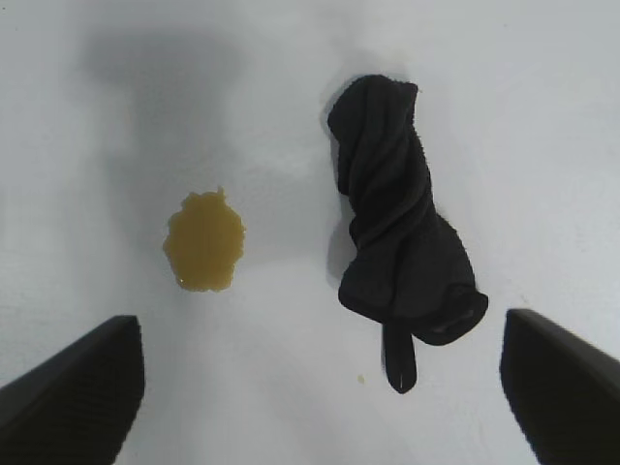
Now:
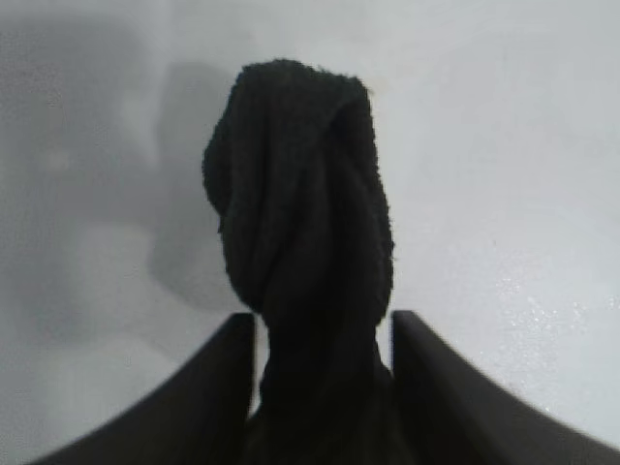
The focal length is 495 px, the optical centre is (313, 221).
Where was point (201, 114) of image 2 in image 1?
[276, 91]
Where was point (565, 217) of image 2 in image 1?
[578, 154]
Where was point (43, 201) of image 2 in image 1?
[168, 162]
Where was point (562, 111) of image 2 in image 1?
[573, 64]
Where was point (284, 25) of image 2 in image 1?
[335, 15]
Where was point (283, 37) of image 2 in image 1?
[335, 25]
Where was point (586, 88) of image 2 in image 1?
out of view
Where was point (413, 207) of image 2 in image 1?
[444, 153]
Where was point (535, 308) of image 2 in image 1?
[553, 233]
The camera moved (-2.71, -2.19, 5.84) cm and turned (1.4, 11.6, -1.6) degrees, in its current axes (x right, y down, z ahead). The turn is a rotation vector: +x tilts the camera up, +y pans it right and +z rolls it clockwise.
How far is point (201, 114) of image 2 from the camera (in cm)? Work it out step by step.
Match in image 1: (276, 91)
Lens distortion: small
With the camera's turn undone = (276, 91) rotated by (-1.4, -11.6, 1.6) degrees = (176, 97)
Shift in x = 176 - 201 = -25 px
Pixels from centre = 176 - 313 = -137 px
Depth = (focal length × move right - pixels from centre × move ahead) / shift = (495 × (-2.71) - (-137) × 5.84) / (-25) = (-1341.45 - (-800.08)) / (-25) = -541.37 / (-25) = 21.7 cm
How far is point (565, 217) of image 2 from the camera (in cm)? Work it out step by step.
Match in image 1: (578, 154)
Lens distortion: small
With the camera's turn undone = (578, 154) rotated by (-1.4, -11.6, 1.6) degrees = (461, 177)
Shift in x = 461 - 565 = -104 px
Pixels from centre = 461 - 313 = 148 px
Depth = (focal length × move right - pixels from centre × move ahead) / shift = (495 × (-2.71) - 148 × 5.84) / (-104) = (-1341.45 - 864.32) / (-104) = -2205.77 / (-104) = 21.2 cm
